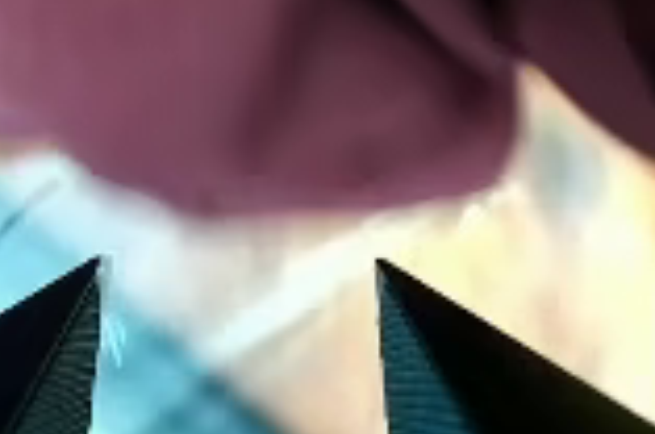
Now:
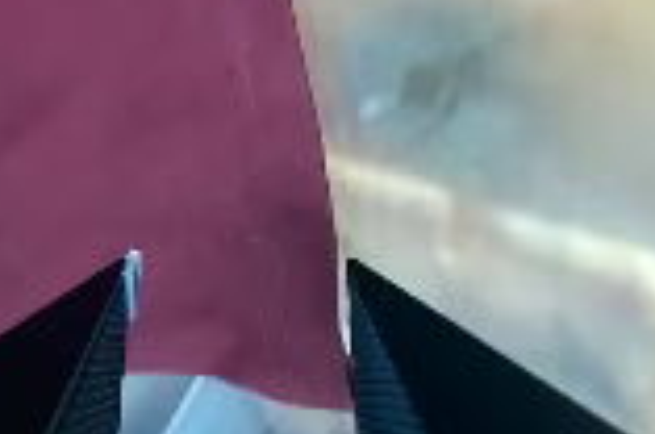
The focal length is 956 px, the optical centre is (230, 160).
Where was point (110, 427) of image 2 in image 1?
on the gripper
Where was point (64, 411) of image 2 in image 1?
on the gripper
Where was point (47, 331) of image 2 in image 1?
on the gripper
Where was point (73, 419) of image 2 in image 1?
on the gripper
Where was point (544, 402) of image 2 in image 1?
on the gripper
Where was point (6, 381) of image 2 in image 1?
on the gripper
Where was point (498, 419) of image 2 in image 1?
on the gripper
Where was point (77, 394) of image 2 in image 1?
on the gripper
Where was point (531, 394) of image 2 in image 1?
on the gripper
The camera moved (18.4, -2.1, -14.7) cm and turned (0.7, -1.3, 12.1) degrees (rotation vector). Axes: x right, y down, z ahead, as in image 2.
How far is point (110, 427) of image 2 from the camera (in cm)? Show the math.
Match in image 1: it moves with the camera, so can't triangulate
Depth ≈ 14.9 cm
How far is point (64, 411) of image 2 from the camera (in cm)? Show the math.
Match in image 1: it moves with the camera, so can't triangulate
Depth ≈ 12.1 cm
